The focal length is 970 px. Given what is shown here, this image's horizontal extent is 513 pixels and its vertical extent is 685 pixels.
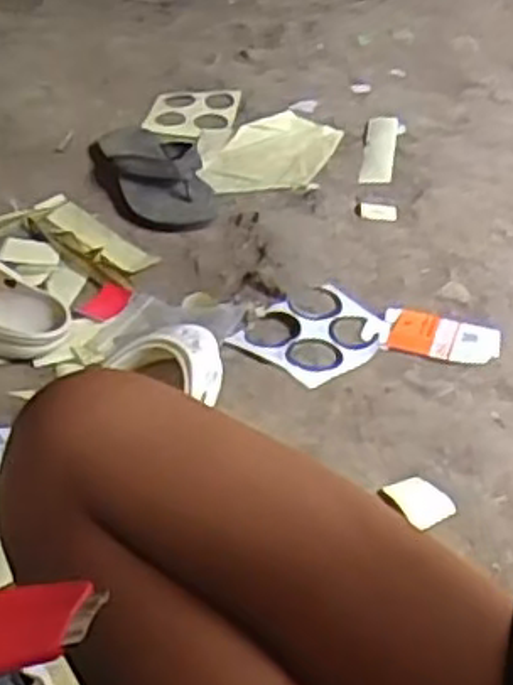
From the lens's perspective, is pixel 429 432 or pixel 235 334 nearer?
pixel 429 432

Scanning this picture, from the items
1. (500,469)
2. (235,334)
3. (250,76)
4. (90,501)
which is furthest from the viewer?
(250,76)

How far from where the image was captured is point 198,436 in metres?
0.493

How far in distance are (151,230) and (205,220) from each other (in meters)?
0.069

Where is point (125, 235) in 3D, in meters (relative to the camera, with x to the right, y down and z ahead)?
(-0.159, -0.131, 1.175)

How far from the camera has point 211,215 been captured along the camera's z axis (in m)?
1.197

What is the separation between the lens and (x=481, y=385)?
0.927m

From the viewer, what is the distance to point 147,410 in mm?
503

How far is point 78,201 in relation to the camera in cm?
122.7

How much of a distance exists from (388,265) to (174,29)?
2.711 feet

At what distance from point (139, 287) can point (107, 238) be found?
105mm

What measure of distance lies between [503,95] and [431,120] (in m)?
0.162

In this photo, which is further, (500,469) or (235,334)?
(235,334)

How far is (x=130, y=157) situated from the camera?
1254 millimetres

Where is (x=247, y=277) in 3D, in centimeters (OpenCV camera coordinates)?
(-1.0, -7.2, 107.2)

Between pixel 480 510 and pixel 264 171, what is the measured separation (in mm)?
620

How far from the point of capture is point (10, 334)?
38.07 inches

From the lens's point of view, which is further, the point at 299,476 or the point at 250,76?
the point at 250,76

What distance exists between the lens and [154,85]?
58.73 inches

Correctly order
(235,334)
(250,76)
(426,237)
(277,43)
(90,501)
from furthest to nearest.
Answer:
(277,43)
(250,76)
(426,237)
(235,334)
(90,501)

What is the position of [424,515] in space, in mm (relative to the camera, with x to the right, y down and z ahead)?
(135, 139, 787)

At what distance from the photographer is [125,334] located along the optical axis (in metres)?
1.025

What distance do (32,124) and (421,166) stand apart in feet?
1.835
